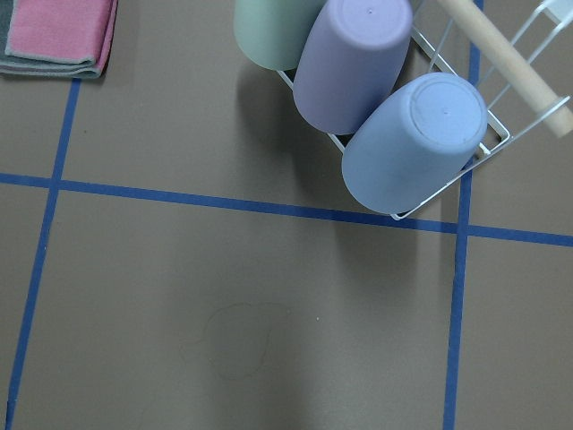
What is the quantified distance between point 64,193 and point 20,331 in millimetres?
139

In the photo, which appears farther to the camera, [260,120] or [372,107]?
[260,120]

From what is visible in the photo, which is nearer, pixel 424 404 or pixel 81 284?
pixel 424 404

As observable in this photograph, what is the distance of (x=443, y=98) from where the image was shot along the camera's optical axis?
241mm

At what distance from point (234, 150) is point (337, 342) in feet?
0.69

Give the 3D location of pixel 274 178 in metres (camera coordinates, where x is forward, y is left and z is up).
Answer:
(0.403, 0.012, 0.034)

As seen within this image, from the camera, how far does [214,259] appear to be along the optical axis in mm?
396

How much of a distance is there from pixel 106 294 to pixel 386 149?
11.72 inches

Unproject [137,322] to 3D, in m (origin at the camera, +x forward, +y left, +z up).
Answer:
(0.392, 0.142, -0.103)

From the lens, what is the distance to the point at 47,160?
41.8 centimetres

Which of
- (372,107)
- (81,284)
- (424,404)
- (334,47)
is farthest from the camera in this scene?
(81,284)

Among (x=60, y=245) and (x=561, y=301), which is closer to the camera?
(x=561, y=301)

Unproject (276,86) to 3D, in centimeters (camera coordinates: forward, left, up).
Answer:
(41.5, 1.1, 12.8)

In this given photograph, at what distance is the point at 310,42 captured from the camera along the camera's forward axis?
0.28m

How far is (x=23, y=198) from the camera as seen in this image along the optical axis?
0.41m

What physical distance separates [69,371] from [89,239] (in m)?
0.12

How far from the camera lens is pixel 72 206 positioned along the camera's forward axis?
410 millimetres

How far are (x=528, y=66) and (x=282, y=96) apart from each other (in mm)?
234

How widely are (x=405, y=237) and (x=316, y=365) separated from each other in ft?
0.47

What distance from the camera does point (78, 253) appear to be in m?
0.40

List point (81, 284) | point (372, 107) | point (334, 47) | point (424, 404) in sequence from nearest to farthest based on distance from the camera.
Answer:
point (334, 47) → point (372, 107) → point (424, 404) → point (81, 284)

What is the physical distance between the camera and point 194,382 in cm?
38.2

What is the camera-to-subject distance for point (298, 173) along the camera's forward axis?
40.2cm
